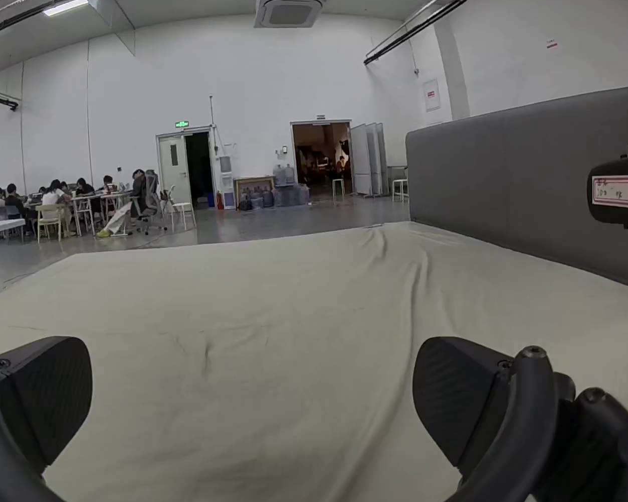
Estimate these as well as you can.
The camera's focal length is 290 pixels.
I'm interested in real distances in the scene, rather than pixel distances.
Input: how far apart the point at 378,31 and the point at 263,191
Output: About 5.78 metres
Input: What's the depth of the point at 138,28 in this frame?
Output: About 4.91 metres
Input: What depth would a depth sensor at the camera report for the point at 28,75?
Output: About 4.12 metres
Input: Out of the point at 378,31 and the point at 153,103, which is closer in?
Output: The point at 153,103
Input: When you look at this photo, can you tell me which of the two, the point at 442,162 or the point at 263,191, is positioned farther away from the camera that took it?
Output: The point at 263,191
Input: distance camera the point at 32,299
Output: About 0.65 metres
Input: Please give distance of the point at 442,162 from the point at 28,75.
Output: About 10.17 metres
